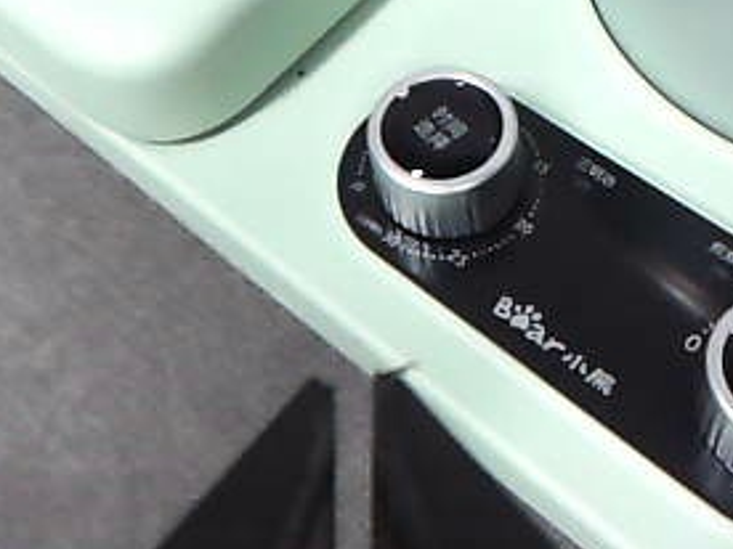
If I'm looking through this camera, how far away is the point at x=588, y=155, in cm?

27.1

If I'm looking through this camera, how far away is the point at x=261, y=59, in cm?

27.9

If I'm looking through this camera, how far away is the point at x=107, y=216, in cm?

34.8

If I'm looking through this camera, how far away is the point at x=718, y=322, in cm?

23.0

